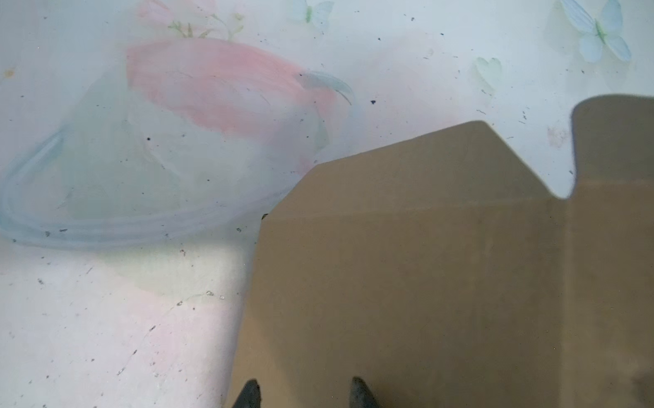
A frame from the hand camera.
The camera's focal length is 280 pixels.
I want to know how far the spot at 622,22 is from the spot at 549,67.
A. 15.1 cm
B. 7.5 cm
A. 15.1 cm
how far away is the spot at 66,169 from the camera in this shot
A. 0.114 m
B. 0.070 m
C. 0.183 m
C. 0.183 m
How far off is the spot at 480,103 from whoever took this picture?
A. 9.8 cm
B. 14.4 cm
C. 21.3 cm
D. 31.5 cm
D. 31.5 cm
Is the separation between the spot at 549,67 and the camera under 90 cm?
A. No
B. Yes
B. Yes
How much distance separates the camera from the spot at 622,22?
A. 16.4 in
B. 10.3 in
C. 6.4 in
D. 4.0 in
A. 16.4 in
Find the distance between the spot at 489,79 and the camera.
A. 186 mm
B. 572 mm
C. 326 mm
C. 326 mm
